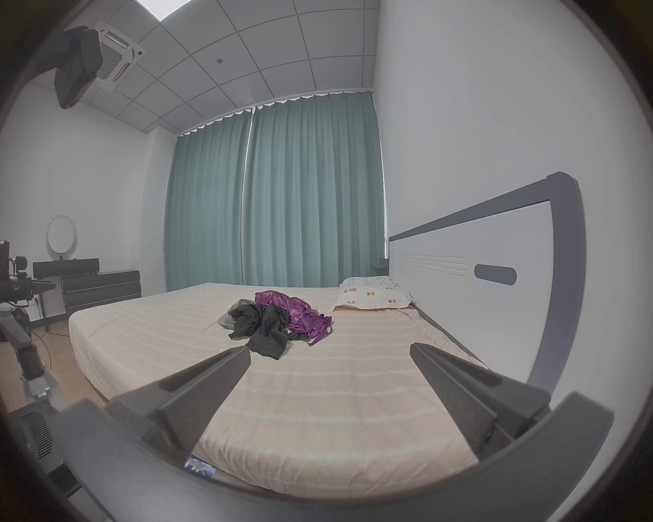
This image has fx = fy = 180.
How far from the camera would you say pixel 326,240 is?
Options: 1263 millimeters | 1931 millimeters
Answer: 1931 millimeters
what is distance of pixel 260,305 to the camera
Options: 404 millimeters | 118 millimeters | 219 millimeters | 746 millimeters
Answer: 746 millimeters
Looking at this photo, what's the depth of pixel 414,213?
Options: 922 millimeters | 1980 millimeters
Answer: 922 millimeters
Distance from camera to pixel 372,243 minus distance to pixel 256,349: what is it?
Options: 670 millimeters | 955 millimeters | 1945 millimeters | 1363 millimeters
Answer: 1363 millimeters
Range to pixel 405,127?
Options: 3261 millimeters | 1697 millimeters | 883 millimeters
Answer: 883 millimeters
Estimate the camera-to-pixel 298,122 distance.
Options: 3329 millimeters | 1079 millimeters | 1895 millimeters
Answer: 1895 millimeters
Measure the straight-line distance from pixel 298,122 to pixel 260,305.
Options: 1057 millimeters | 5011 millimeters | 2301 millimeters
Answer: 2301 millimeters
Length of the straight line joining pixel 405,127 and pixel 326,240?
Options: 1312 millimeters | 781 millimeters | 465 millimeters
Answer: 1312 millimeters
